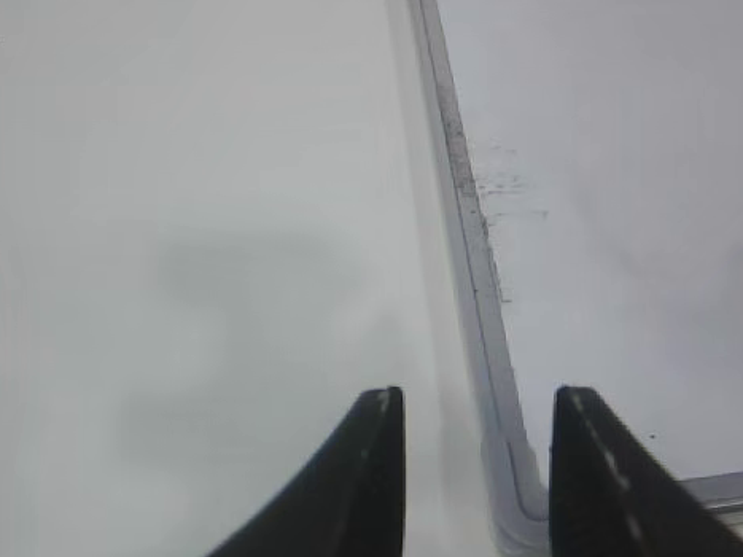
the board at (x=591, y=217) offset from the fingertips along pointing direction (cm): 27.4
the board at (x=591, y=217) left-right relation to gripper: right
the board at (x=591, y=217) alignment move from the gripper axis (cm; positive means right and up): (6.1, -6.0)
